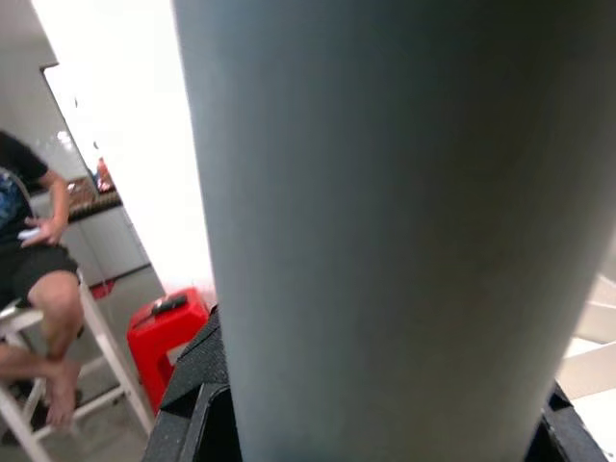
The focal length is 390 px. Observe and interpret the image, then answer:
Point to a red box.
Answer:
(164, 322)

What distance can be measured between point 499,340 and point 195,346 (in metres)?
0.054

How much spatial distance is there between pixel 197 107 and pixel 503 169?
0.118 feet

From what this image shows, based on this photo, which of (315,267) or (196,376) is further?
(196,376)

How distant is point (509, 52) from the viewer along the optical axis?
3.8 cm

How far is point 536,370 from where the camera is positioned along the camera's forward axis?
0.052 m

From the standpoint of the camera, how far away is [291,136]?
4.2cm

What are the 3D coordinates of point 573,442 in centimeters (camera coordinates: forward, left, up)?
(5.8, -4.0, -3.2)

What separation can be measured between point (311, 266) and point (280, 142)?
0.015m

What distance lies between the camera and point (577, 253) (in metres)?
0.045

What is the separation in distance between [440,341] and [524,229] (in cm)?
1.6

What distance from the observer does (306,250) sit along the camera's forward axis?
4.6cm

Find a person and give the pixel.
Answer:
(30, 250)

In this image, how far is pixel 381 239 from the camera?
0.043m

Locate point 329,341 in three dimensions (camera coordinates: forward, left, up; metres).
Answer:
(0.051, -0.003, -0.015)

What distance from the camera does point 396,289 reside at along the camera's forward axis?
4.5 centimetres

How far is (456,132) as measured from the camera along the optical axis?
0.039 m
